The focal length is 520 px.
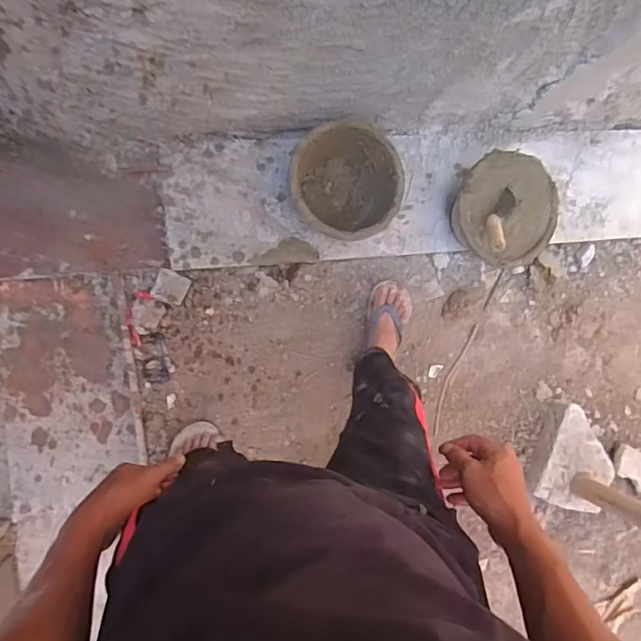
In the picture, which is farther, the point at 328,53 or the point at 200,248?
the point at 200,248

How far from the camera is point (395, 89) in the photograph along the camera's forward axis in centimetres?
109.5

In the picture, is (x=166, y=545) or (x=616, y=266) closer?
(x=166, y=545)

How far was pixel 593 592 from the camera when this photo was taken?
140.2 cm

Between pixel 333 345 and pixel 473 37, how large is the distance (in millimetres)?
748

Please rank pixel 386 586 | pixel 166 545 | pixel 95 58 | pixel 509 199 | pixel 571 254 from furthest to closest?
pixel 571 254 > pixel 509 199 > pixel 95 58 > pixel 166 545 > pixel 386 586

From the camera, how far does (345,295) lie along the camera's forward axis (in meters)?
1.35

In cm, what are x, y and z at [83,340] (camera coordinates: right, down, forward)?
(-55.2, 4.7, 122.8)

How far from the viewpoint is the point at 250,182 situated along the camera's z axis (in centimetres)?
125.3

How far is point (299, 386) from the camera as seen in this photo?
133.7cm

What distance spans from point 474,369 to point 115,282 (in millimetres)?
935

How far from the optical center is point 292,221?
1268mm

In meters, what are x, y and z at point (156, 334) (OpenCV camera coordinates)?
(-0.390, 0.033, 1.251)

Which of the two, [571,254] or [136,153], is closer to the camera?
[136,153]

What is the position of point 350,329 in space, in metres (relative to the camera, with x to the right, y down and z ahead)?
(0.078, 0.024, 1.357)

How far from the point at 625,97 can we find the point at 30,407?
1576 mm

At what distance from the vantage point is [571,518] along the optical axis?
1.42m

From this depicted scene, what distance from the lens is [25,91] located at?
0.95 meters

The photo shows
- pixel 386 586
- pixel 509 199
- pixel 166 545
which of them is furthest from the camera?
pixel 509 199

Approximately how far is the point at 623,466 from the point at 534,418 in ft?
0.84

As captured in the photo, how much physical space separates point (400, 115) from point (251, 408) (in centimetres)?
79.8

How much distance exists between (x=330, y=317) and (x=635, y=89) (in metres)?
0.89

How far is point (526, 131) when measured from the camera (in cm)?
134.3
